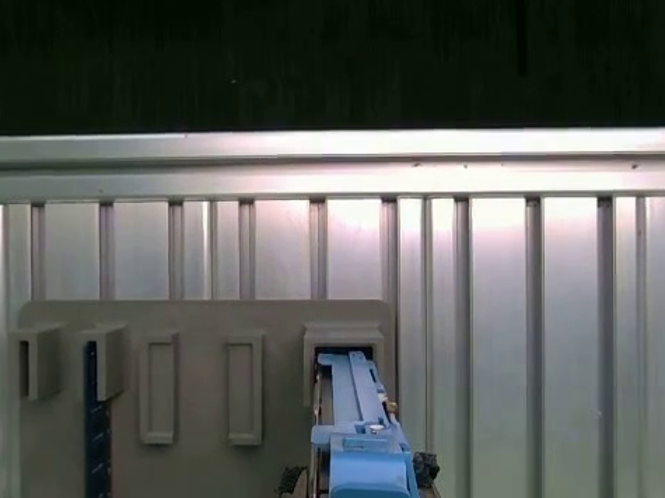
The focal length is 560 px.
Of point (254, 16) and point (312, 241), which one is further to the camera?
point (254, 16)

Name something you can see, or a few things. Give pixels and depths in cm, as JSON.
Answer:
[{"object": "disk", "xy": [352, 410], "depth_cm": 18.3}]

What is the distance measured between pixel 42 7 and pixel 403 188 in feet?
3.722

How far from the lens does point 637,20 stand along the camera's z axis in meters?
1.119

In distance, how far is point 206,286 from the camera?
0.305 metres

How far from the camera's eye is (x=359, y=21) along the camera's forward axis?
1.120 m

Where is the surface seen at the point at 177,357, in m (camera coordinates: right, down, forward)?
(-0.083, 0.058, 0.294)

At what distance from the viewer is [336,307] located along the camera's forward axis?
0.297 m

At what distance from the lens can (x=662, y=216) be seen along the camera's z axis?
0.307 metres

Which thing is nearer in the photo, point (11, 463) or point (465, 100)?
point (11, 463)

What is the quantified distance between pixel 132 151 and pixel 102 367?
117 millimetres

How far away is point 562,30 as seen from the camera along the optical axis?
1.118 metres

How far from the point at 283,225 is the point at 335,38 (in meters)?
0.913

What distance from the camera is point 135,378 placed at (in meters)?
0.295

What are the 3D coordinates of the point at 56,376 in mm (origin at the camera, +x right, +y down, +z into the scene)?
(-148, 69, 291)

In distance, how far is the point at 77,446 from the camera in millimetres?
297

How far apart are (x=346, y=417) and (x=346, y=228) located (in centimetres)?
14.5

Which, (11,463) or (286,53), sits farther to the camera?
(286,53)
